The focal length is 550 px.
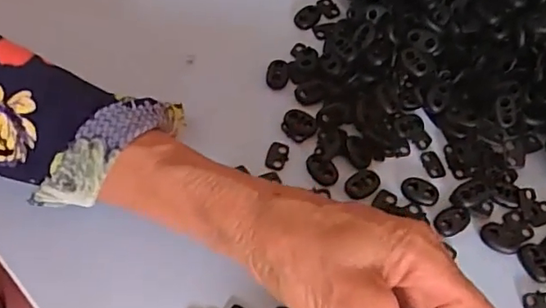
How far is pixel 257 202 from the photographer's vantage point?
0.766ft

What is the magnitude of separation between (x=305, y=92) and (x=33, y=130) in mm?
169

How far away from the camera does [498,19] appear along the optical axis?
340mm

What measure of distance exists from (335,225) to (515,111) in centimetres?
17.5

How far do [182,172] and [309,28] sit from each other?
0.602 feet

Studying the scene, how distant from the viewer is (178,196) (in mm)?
247

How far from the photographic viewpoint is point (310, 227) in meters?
0.227

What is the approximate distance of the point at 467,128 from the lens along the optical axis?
337mm

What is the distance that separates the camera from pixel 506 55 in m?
0.346

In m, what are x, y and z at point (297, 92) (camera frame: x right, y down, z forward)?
(0.016, -0.040, 0.356)

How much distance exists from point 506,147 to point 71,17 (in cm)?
35.0

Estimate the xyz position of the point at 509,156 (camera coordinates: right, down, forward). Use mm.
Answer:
(143, 2, 336)

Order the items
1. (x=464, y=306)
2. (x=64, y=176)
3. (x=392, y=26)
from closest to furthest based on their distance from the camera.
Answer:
(x=464, y=306)
(x=64, y=176)
(x=392, y=26)

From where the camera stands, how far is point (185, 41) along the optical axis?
1.525ft

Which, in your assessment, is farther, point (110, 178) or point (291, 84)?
point (291, 84)

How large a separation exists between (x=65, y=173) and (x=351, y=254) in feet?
0.454

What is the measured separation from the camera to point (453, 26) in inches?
13.90

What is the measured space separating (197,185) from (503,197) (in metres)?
0.192

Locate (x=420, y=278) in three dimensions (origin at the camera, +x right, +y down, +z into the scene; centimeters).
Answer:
(6.1, 5.1, 22.8)

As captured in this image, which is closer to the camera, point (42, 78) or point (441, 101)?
point (42, 78)

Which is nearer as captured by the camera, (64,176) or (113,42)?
(64,176)

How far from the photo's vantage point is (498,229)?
0.317 meters

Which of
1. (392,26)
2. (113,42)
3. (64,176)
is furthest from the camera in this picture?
(113,42)
